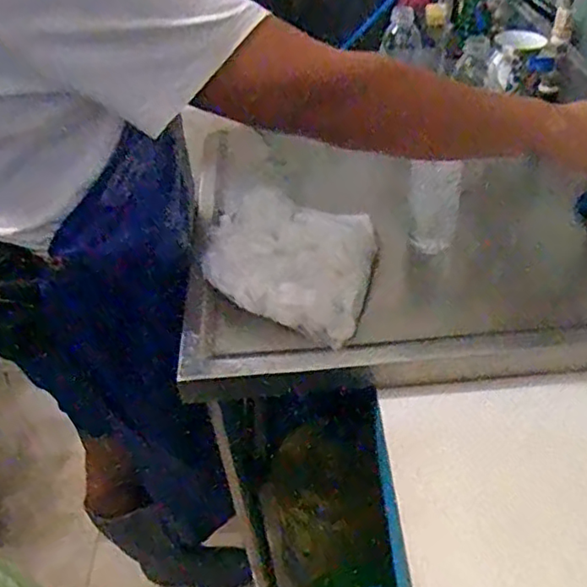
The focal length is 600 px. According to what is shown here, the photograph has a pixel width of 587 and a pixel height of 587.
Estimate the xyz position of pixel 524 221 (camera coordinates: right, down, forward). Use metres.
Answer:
(0.299, -0.093, 0.770)

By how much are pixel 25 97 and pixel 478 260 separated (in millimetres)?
550

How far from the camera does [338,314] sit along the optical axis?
656mm

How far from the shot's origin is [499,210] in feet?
2.490

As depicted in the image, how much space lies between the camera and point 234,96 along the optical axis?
554 mm

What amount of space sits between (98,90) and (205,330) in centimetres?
26.2

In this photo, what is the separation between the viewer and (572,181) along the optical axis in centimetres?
75.0

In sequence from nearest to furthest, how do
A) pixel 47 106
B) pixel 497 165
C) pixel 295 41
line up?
pixel 295 41 → pixel 47 106 → pixel 497 165

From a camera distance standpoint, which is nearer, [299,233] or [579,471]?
[579,471]

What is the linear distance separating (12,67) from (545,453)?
64.0 cm

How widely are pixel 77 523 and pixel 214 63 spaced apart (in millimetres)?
1146

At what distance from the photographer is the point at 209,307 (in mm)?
688

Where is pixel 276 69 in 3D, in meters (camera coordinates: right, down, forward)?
(-0.014, -0.200, 0.549)

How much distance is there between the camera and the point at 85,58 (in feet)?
1.722

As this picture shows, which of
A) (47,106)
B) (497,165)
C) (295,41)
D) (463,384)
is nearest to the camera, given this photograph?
(295,41)

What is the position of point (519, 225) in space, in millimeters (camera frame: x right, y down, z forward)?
(294, -87, 772)

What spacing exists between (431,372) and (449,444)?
8.7cm

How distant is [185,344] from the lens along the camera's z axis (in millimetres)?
666

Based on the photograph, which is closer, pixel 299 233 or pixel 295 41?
pixel 295 41

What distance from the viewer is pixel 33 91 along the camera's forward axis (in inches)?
22.32

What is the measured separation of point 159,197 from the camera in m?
0.718

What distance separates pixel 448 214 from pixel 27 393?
4.611 feet
